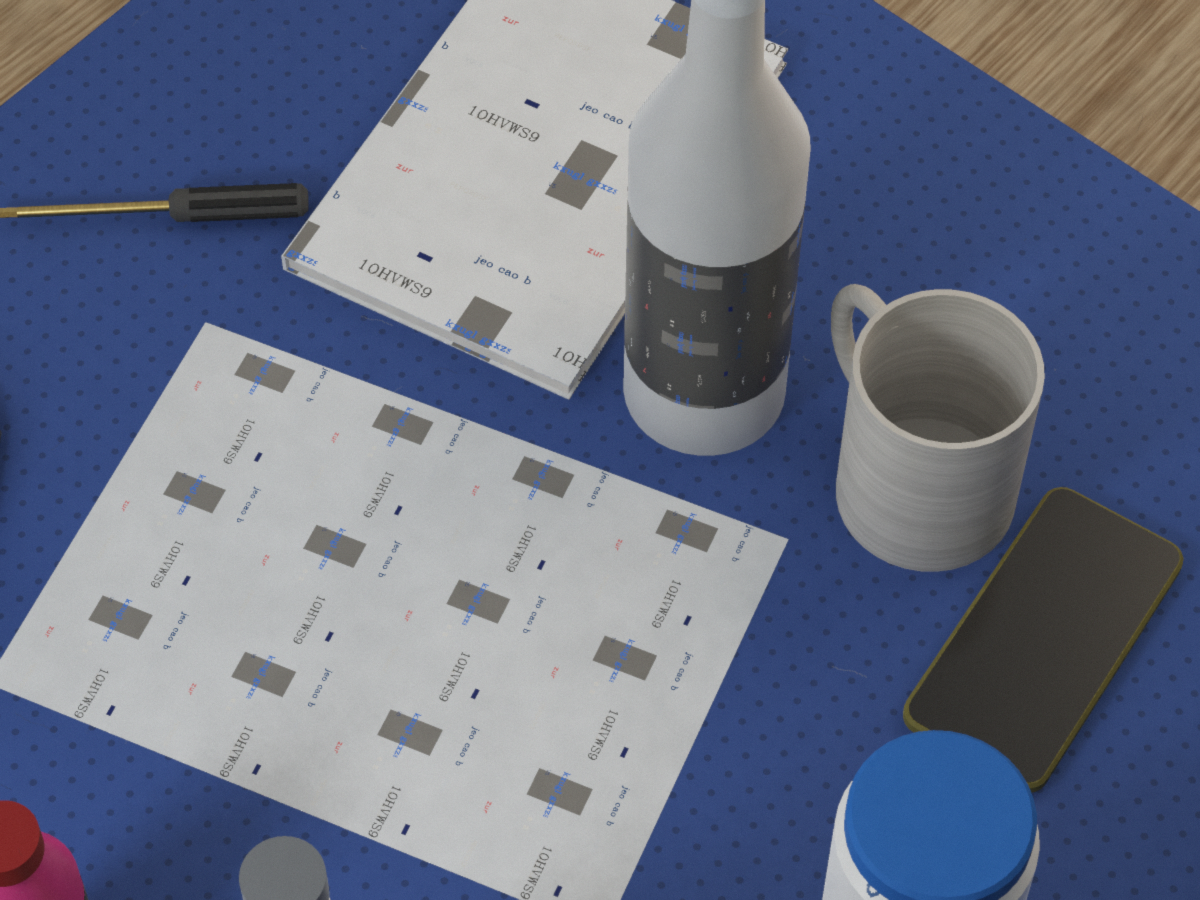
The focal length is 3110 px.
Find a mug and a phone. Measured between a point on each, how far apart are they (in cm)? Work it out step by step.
Mug: at (939, 395), depth ≈ 142.5 cm
Phone: at (1046, 633), depth ≈ 137.8 cm
Gap across the image ≈ 11.4 cm
Depth gap = 142.5 − 137.8 = 4.7 cm
Total distance = √(gap across the image² + depth gap²) = √(11.4² + 4.7²) = 12.3 cm
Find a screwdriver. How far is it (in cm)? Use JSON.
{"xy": [195, 204], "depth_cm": 149.1}
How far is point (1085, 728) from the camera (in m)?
1.362
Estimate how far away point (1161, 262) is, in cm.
149.5
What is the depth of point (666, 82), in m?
1.272
